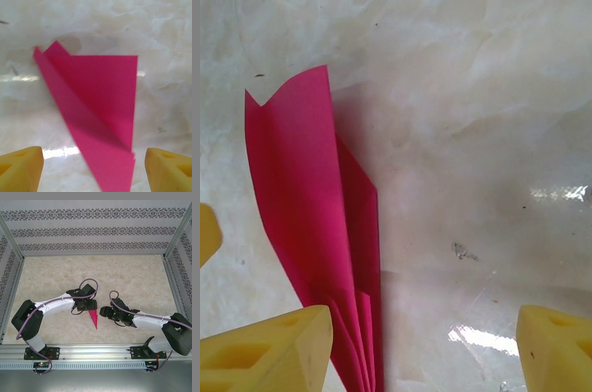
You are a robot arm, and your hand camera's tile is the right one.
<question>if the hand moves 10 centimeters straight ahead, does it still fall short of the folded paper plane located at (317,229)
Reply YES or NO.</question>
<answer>NO.</answer>
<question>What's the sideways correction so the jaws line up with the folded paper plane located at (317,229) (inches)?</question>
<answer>Left by 1.8 inches.</answer>
